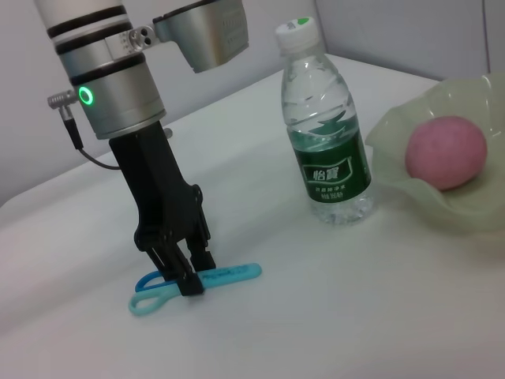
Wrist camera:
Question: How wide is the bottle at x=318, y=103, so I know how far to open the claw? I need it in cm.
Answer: Looks like 6 centimeters.

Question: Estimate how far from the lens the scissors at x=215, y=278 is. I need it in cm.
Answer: About 42 centimeters.

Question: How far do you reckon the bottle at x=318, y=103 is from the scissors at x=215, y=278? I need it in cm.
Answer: About 18 centimeters apart.

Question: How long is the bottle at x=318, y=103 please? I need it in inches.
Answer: 7 inches end to end.

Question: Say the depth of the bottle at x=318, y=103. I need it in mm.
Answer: Depth: 371 millimeters.

